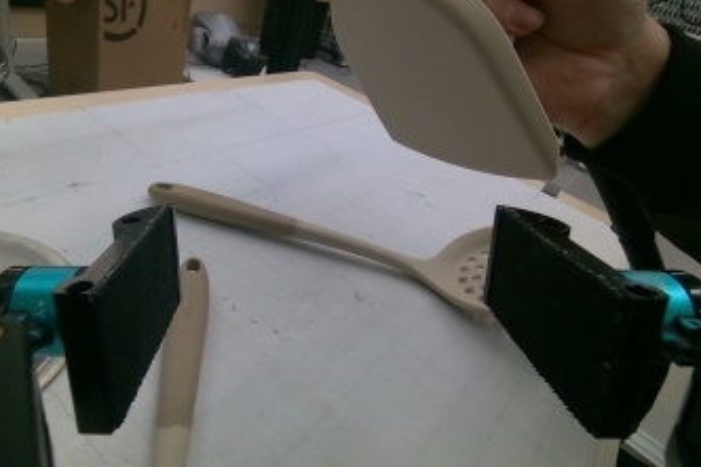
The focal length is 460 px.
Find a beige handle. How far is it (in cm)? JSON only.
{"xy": [184, 339], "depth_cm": 24.5}
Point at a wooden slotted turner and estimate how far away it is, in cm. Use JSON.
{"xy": [448, 271], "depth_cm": 36.4}
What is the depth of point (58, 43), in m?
1.76
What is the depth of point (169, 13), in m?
1.90
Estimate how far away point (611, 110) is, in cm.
21.1
